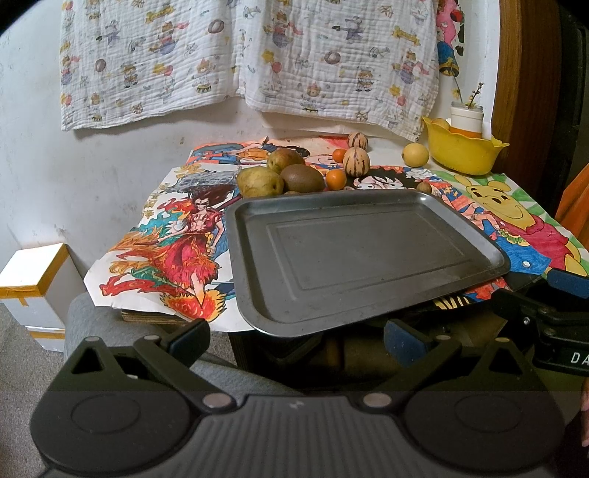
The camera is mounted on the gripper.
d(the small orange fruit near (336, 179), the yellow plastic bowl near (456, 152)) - 0.322 m
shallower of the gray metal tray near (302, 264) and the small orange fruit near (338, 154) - the gray metal tray
